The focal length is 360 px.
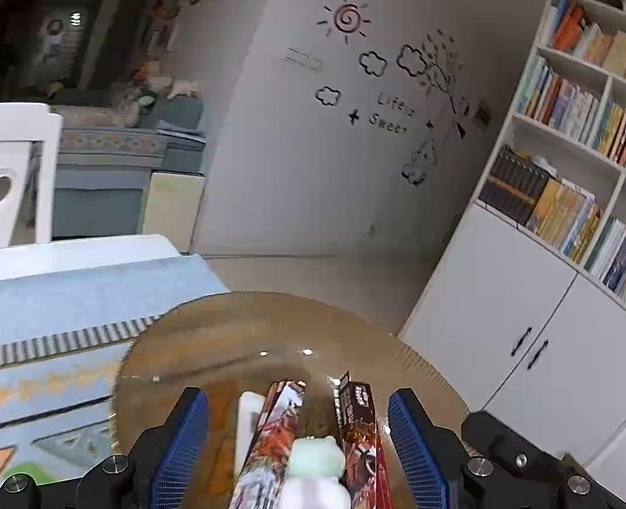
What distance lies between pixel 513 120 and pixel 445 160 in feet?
6.476

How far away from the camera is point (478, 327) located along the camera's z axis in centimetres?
128.7

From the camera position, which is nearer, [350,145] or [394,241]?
[350,145]

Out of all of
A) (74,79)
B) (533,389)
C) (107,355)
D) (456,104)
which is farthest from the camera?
(74,79)

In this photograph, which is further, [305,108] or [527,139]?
[305,108]

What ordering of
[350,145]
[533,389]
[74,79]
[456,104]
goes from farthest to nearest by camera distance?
[74,79] > [456,104] > [350,145] > [533,389]

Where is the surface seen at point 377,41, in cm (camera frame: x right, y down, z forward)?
(41.9, -138.6, 201.1)

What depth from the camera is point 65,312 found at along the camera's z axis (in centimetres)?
28.8

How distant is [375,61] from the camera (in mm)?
2088

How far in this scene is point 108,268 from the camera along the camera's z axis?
37.5 centimetres

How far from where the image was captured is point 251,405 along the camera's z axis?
261 millimetres

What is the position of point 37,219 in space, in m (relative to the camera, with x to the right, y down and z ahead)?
(-0.437, -0.073, 0.454)

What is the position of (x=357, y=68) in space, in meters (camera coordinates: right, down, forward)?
(0.288, -1.180, 2.048)

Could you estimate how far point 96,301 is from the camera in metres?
0.320

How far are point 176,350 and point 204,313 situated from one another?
39 millimetres

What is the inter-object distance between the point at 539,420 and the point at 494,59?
3.140m

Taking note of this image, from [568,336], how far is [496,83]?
115.33 inches

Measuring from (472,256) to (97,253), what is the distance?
1.282 meters

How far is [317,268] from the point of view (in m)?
2.510

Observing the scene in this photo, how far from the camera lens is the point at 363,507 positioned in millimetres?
175

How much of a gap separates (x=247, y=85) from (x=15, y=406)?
1836 millimetres

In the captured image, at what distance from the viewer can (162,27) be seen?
279.2 centimetres

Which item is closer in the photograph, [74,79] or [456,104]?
[456,104]
